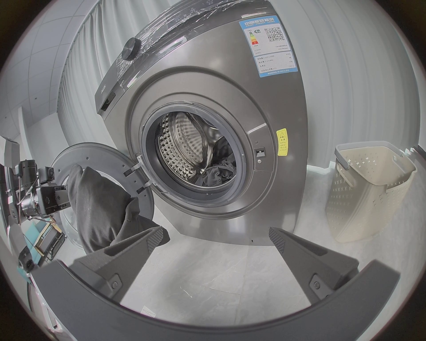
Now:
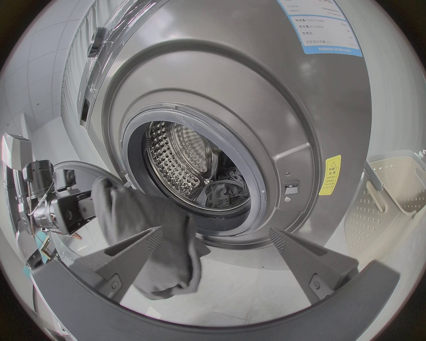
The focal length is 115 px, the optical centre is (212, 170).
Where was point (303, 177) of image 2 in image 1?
[266, 145]
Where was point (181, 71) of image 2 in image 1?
[195, 83]
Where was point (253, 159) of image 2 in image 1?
[235, 133]
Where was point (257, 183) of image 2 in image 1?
[238, 150]
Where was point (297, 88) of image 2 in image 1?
[256, 93]
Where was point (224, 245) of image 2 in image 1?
[218, 216]
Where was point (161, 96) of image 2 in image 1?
[181, 96]
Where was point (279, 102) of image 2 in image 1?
[247, 101]
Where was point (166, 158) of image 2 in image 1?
[167, 149]
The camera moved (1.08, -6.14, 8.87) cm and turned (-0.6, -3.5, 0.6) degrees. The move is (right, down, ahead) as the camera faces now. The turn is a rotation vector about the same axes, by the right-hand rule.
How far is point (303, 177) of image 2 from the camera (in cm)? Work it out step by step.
Match in image 1: (266, 145)
Lens distortion: too large to triangulate
Estimated depth ≈ 11.3 cm
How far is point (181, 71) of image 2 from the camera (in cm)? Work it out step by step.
Match in image 1: (195, 83)
Lens distortion: too large to triangulate
Estimated depth ≈ 9.4 cm
